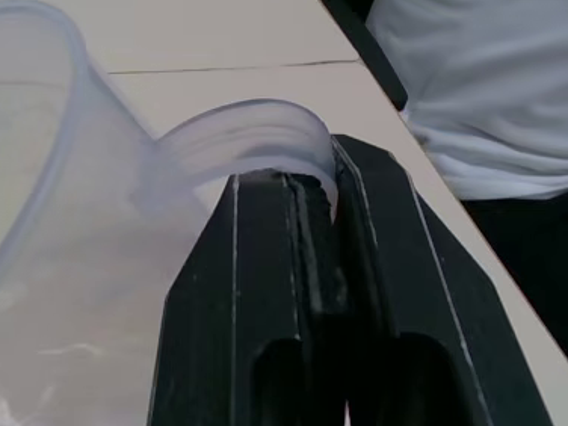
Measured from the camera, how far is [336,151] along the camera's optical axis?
0.081m

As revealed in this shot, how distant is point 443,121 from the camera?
68.2cm

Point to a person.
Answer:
(552, 2)

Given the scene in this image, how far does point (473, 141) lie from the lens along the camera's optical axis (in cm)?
66.8

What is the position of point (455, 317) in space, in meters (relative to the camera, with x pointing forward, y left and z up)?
(0.062, -0.017, -0.011)

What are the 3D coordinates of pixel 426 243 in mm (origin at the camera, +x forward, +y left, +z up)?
(67, -16, -3)

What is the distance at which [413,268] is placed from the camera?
0.064 metres

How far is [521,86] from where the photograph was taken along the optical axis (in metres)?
0.620

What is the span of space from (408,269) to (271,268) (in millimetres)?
15

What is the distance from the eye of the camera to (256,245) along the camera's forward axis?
0.066 m

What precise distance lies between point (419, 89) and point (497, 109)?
93 millimetres

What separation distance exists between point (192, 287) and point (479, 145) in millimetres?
650

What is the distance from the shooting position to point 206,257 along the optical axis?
6.6 cm

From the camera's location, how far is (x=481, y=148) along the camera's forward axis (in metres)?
0.664
